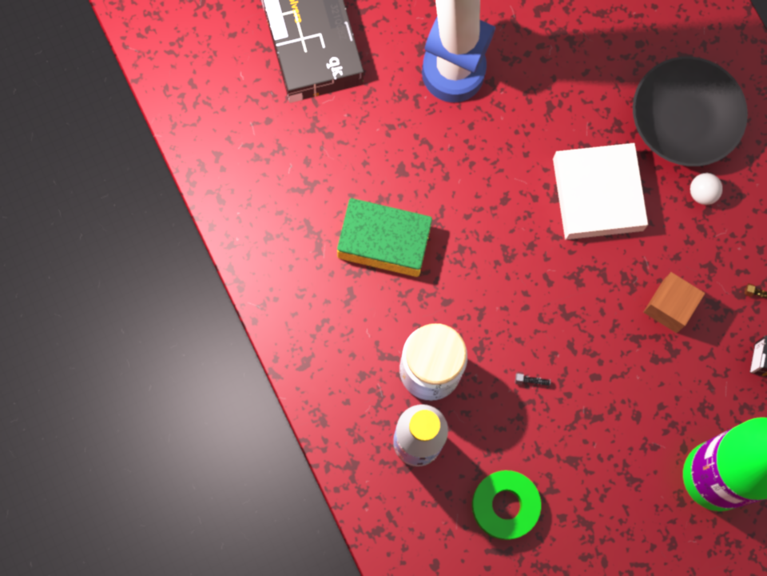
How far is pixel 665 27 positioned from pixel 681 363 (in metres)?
0.392

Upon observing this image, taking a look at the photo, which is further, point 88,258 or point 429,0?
point 88,258

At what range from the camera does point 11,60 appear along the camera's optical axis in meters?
2.416

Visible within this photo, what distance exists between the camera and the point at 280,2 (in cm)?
168.9

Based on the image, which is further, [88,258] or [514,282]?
[88,258]

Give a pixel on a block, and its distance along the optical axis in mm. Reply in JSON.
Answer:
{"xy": [673, 302], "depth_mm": 1626}

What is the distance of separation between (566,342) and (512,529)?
0.707ft

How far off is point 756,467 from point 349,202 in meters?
0.521

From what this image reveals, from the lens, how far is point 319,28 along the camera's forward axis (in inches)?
66.27

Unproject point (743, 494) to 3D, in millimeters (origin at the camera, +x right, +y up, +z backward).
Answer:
(348, -199, -1459)

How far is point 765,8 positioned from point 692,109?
843 mm

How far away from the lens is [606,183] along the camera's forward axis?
5.474 feet

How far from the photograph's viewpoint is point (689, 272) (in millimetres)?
1678

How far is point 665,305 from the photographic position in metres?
1.625

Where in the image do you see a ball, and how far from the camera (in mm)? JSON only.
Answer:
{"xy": [706, 189], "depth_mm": 1664}

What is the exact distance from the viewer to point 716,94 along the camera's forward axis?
1.713 m

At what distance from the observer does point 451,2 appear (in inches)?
53.42

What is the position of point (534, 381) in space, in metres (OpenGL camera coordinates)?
(0.164, -0.101, -1.638)
